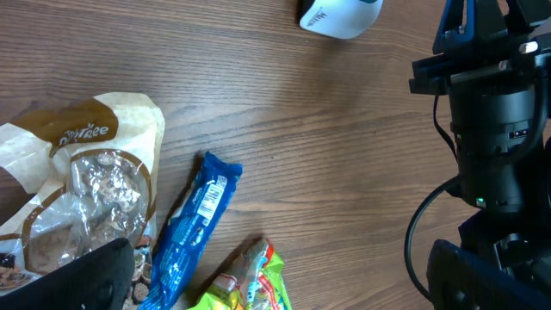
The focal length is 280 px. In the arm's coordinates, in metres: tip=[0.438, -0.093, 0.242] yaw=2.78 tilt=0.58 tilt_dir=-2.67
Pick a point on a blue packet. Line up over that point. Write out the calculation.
Blue packet: at (194, 220)
Spot straight below the gripper: (188, 176)
Offset right in the picture ≈ 0.001 m
Offset up in the picture ≈ -0.042 m
Picture right, in the arm's axes = (cos(yaw), sin(yaw)) = (cos(2.78), sin(2.78)) = (-0.935, 0.354)
Picture up, in the arm's axes = (-sin(yaw), cos(yaw)) = (-0.354, -0.935)
Move = offset right × picture right + offset up × picture up = 0.001 × (-0.935, 0.354) + (-0.042) × (-0.354, -0.935) = (0.014, 0.040) m
Goal = tip + move = (0.438, -0.093) + (0.014, 0.040) = (0.452, -0.053) m
Distance to move = √(0.014² + 0.040²) = 0.042 m
Lined up before moving (within 0.02 m)? 0.042 ≥ 0.02, so no
